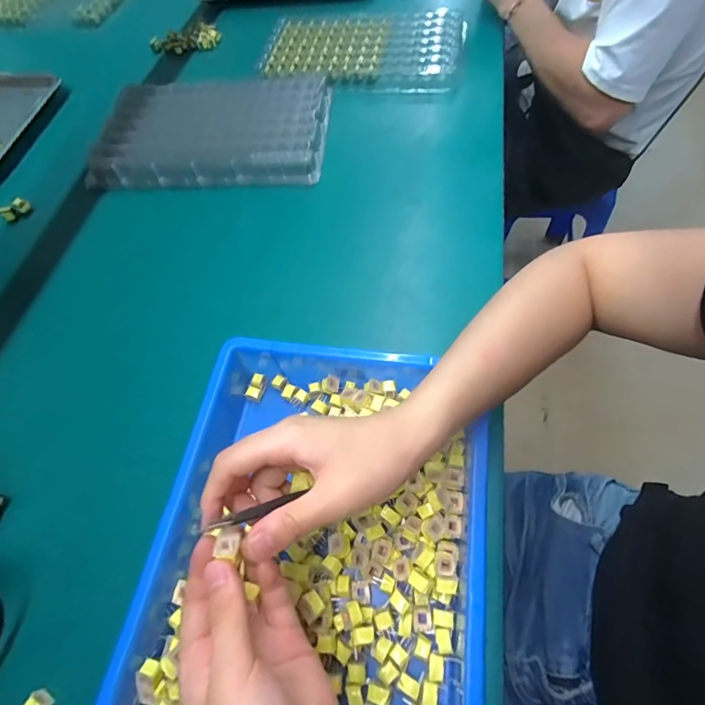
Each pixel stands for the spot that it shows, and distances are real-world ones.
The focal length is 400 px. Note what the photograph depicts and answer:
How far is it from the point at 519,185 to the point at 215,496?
875mm

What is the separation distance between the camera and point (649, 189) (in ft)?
4.909

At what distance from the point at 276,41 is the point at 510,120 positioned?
18.89 inches

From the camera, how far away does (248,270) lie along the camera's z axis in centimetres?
58.3

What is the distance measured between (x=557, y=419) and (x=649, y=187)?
103.6 cm

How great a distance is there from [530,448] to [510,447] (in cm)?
5.1

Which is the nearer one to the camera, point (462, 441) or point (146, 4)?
point (462, 441)

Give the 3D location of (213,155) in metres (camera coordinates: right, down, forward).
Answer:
(-0.197, -0.280, 0.566)

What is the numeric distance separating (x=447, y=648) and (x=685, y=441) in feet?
3.383

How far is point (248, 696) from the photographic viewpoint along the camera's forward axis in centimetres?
18.4

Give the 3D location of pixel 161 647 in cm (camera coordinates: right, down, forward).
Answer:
(-14.3, 22.0, 29.7)

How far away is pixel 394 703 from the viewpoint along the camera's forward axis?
0.924 ft

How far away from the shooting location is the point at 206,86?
0.638 m

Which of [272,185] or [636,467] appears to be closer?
[272,185]

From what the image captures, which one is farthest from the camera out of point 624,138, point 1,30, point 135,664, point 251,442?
point 1,30

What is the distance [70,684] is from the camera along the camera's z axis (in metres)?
0.409

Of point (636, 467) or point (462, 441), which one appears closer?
point (462, 441)

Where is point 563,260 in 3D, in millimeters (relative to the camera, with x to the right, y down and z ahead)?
(172, -75, 325)

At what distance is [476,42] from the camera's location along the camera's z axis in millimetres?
687

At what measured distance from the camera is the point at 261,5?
798mm

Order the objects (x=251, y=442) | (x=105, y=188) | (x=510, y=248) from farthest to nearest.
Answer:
1. (x=510, y=248)
2. (x=105, y=188)
3. (x=251, y=442)

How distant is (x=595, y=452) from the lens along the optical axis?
108.5 centimetres

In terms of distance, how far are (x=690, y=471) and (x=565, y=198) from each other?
29.52 inches
